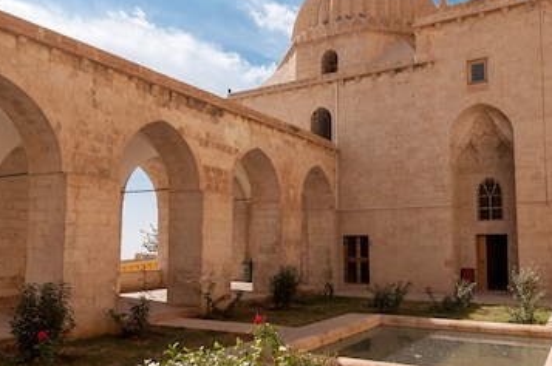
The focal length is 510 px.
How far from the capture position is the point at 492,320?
34.9 ft

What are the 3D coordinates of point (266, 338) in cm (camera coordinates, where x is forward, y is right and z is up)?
(316, -5, -97)

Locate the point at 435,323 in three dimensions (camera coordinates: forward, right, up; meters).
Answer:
(10.23, 3.26, -2.88)

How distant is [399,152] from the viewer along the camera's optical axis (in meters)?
17.5

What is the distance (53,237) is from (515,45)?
14105 millimetres

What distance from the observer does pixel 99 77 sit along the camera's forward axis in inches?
393

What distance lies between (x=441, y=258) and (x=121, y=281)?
10.1 metres

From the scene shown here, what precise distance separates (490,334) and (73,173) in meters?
8.32

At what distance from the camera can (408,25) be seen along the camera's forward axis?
2103 centimetres

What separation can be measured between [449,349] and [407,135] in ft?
33.0

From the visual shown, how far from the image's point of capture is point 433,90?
17068mm

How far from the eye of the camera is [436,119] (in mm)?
16874

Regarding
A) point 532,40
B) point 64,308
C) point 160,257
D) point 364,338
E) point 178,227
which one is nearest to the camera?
point 64,308

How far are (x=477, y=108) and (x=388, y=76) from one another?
318 centimetres

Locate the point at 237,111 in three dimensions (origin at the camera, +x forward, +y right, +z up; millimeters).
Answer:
(13555, -984, 1838)

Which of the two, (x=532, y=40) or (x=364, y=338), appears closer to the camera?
(x=364, y=338)

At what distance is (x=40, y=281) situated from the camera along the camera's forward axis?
30.1 feet

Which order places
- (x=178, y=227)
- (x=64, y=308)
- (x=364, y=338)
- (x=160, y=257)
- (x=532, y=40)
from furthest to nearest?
(x=160, y=257) → (x=532, y=40) → (x=178, y=227) → (x=364, y=338) → (x=64, y=308)

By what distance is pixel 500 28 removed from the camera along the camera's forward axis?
52.7ft

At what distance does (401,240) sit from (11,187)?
38.0ft

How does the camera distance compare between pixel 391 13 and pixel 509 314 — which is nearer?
pixel 509 314

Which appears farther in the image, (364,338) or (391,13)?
(391,13)

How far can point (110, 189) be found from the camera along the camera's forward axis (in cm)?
1004
